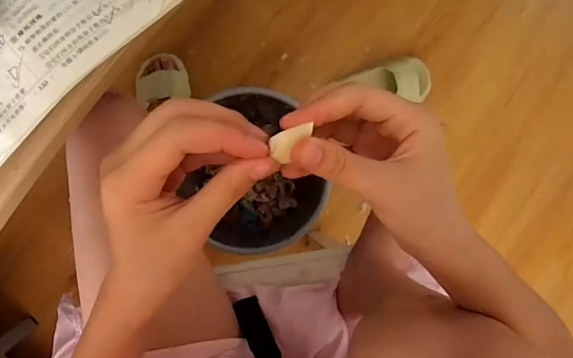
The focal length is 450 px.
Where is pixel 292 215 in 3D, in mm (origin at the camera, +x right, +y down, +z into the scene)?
(11, 64, 796)

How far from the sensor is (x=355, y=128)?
0.869 ft

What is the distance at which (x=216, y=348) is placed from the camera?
1.558 ft

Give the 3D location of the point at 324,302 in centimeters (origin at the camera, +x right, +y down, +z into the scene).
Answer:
(5.1, 15.7, 55.8)

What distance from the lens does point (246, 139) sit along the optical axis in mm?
209

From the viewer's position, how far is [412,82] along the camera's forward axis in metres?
0.97

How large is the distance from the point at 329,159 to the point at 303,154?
0.01m

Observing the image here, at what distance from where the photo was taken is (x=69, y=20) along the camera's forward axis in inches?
8.57

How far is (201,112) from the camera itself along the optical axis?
20.9 centimetres

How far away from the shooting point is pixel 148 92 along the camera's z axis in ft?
3.06

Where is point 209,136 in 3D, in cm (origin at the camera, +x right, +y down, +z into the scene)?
(-3.6, -2.0, 20.4)

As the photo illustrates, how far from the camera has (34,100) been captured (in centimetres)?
21.1

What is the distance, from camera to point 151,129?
20.7cm
